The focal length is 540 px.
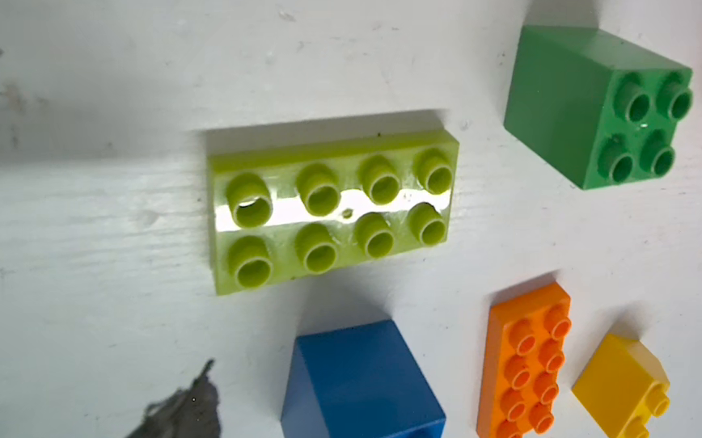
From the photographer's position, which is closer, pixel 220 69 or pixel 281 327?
pixel 220 69

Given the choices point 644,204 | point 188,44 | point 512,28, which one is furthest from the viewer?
point 644,204

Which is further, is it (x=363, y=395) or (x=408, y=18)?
(x=363, y=395)

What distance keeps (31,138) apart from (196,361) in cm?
7.1

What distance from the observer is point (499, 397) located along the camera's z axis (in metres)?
0.217

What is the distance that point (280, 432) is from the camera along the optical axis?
0.195 m

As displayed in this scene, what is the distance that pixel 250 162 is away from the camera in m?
0.135

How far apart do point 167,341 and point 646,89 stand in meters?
0.137

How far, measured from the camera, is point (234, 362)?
17.4 centimetres

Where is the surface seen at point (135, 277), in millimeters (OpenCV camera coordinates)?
(-48, 11, 149)

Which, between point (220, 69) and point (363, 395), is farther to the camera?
point (363, 395)

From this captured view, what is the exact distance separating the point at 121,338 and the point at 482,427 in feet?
0.465

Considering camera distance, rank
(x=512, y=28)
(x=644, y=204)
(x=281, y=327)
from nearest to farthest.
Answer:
1. (x=512, y=28)
2. (x=281, y=327)
3. (x=644, y=204)

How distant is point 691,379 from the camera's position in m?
0.304

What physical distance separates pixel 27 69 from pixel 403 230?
0.091 metres

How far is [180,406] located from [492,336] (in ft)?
0.431

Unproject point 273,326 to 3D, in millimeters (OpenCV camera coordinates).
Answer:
(-19, 27, 172)

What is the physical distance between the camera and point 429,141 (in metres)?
0.148

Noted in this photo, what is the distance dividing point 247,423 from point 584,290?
133mm

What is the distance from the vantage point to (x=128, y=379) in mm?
164

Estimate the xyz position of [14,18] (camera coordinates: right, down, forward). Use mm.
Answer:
(-60, -36, 112)

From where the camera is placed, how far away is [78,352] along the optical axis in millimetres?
155

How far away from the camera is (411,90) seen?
5.73 inches
